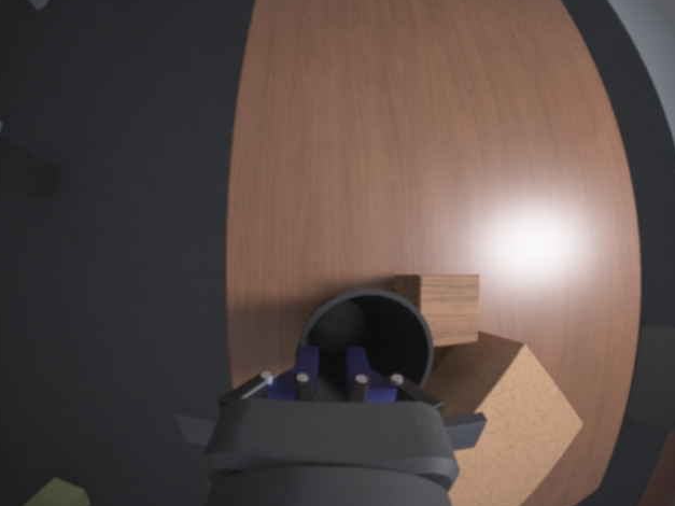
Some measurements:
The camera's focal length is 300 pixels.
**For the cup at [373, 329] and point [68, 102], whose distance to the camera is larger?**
Point [68, 102].

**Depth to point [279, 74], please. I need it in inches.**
10.1 inches.

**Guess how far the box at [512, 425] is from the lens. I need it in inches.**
7.1 inches.

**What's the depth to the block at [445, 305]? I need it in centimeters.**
20.7 centimeters.

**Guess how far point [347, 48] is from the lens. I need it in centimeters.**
27.0 centimeters.

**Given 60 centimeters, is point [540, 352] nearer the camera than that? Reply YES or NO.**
YES.

